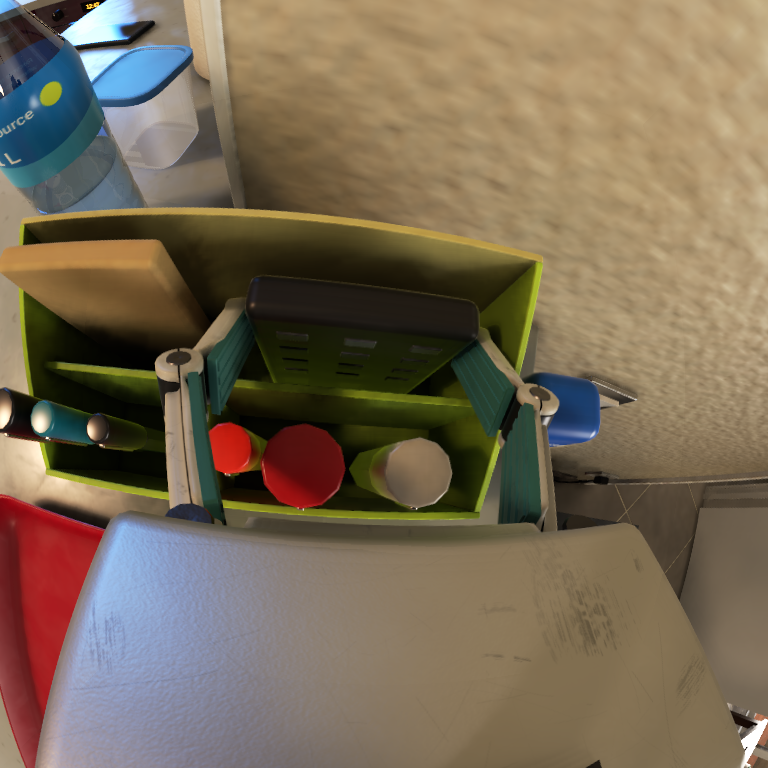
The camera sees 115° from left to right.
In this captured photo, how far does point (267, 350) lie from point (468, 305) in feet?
0.327

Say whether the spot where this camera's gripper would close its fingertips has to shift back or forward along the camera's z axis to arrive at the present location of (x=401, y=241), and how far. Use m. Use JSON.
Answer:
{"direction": "back", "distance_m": 0.022}

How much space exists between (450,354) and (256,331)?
8.9cm

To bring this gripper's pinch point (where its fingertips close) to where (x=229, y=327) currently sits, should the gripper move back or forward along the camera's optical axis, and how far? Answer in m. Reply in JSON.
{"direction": "back", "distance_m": 0.033}

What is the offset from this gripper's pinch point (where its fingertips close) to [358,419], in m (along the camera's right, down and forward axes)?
(-0.006, 0.041, 0.081)

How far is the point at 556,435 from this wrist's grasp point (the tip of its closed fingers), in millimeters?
121

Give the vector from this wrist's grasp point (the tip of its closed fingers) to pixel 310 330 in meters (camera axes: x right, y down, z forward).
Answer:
(-0.019, -0.005, -0.015)

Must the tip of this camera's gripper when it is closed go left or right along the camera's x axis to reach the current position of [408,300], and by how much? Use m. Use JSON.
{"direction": "right", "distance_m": 0.021}

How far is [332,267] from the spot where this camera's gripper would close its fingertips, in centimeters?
3.9

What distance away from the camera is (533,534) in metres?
0.058

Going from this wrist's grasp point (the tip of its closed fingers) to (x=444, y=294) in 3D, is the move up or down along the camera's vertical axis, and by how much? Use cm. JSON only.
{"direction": "up", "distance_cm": 2.9}

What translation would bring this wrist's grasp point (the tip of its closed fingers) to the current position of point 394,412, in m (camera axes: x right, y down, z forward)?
(0.017, 0.033, 0.043)

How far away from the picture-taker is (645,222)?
0.180 m

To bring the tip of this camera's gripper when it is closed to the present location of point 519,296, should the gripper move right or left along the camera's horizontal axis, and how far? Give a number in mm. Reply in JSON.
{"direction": "right", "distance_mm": 75}

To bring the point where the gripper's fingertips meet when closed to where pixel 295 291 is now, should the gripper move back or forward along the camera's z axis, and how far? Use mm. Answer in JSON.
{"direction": "back", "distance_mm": 26}

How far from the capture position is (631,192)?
0.165 metres

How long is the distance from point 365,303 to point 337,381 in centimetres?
10.2

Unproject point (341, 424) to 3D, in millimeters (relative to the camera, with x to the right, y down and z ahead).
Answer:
(-32, 30, 284)

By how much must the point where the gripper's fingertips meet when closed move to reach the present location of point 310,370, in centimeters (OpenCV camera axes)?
(-3.2, 1.0, 4.9)

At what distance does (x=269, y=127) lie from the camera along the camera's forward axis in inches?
7.49
